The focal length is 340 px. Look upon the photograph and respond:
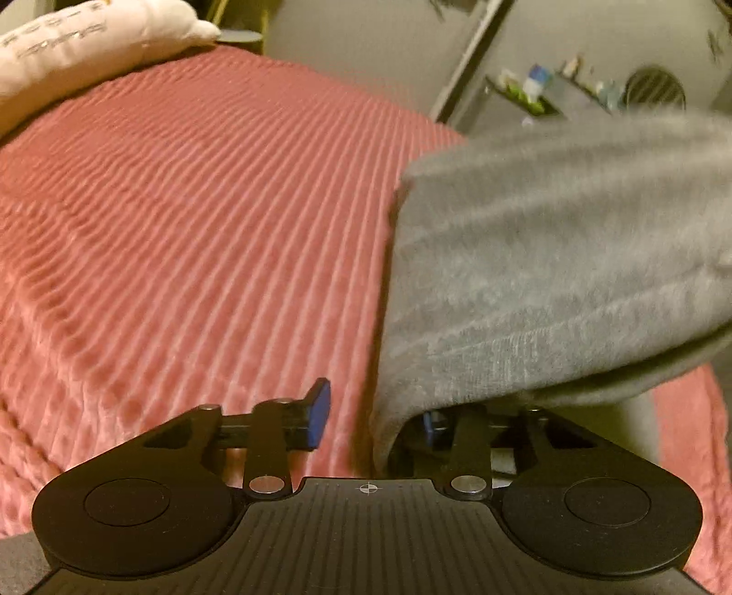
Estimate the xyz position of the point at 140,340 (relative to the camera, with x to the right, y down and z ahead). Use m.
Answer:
(-0.136, 0.020, 0.172)

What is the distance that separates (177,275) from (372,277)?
0.474 feet

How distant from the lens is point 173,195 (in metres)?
0.245

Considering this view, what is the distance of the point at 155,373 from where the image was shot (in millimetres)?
165

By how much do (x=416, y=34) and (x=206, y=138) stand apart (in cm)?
166.7

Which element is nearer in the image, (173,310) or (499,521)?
(499,521)

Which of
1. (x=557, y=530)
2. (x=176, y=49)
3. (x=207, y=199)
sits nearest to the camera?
(x=557, y=530)

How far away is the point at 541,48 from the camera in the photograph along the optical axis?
1.180 m

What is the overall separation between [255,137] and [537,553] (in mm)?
394

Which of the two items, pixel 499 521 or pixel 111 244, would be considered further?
pixel 111 244

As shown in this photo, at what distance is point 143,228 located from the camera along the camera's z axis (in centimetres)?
21.7

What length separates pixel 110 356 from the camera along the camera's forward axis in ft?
0.517

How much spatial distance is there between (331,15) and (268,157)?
1744mm

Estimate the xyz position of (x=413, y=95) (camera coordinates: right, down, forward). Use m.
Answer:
(0.229, -1.116, 1.589)

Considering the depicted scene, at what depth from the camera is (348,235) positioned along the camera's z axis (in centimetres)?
28.7

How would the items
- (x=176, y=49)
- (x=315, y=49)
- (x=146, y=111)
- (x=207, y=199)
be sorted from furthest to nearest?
1. (x=315, y=49)
2. (x=176, y=49)
3. (x=146, y=111)
4. (x=207, y=199)

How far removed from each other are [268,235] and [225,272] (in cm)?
4.9

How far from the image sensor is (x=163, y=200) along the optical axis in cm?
23.8

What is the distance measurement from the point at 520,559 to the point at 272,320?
19.7 centimetres

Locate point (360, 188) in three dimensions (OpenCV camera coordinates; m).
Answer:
(-0.009, -0.119, 0.338)

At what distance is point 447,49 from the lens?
1.384m

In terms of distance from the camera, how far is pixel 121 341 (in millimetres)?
166
